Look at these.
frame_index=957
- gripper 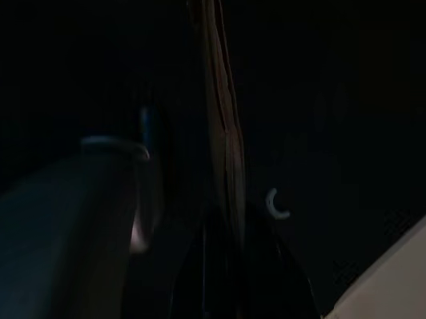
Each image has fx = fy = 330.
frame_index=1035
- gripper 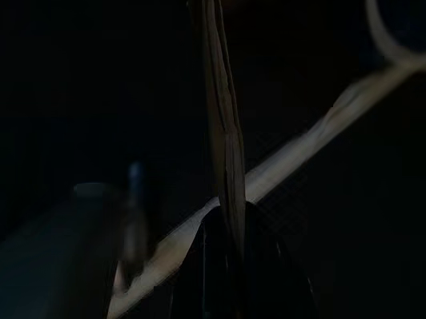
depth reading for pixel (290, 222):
62.6 cm
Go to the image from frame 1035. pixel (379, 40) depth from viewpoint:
56.0 cm
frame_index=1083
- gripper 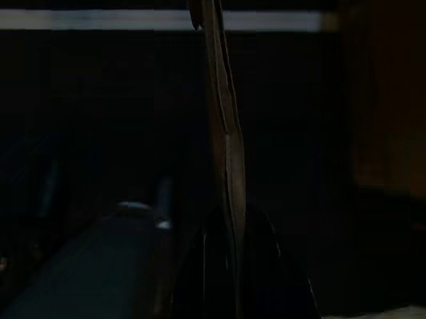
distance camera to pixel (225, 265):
7.6 cm
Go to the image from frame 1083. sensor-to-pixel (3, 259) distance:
41.2 cm
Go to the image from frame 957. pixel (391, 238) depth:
66.9 cm
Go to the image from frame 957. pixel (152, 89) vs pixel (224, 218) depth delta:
56.1 cm
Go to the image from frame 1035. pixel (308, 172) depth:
62.8 cm
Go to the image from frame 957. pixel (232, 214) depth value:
8.1 cm
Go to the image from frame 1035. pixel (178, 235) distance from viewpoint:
60.3 cm
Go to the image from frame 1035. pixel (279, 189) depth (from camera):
61.8 cm
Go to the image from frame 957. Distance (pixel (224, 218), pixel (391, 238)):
70.6 cm
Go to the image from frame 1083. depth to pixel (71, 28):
60.0 cm
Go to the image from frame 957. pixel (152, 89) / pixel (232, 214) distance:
59.6 cm
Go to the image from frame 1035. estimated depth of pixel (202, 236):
7.9 cm
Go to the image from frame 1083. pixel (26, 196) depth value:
56.6 cm
